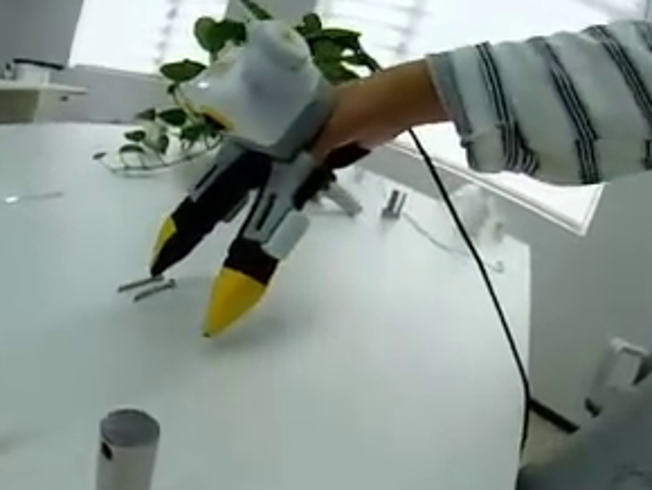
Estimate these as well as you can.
Q: Could you work out the distance between pixel (295, 392) and pixel (322, 180)?
[1] 14 centimeters
[2] 20 centimeters
A: 1
Q: Is pixel (515, 248) nearer the camera than pixel (192, 320), or is it the reverse?
[1] pixel (192, 320)
[2] pixel (515, 248)
A: 1
Q: Could you estimate how far pixel (120, 297) is from the camera?
[1] 109 centimeters
[2] 196 centimeters
[3] 61 centimeters
[4] 34 centimeters
A: 4
Q: If I'm looking through this camera, how far away is pixel (390, 376)?
[1] 36 centimeters
[2] 53 centimeters
A: 1
Q: How far from the camera would you say pixel (111, 421) is?
[1] 47 centimeters
[2] 13 centimeters
[3] 25 centimeters
[4] 89 centimeters
A: 2
Q: Estimate the camera's range to pixel (322, 180).
[1] 52 centimeters
[2] 31 centimeters
A: 2
Q: Looking at this photo, what's the depth of pixel (295, 392)?
[1] 96 centimeters
[2] 173 centimeters
[3] 30 centimeters
[4] 53 centimeters
A: 3
Q: need distance pixel (120, 297) to pixel (515, 248)
[1] 981 centimeters
[2] 269 centimeters
[3] 141 centimeters
[4] 514 centimeters
A: 3
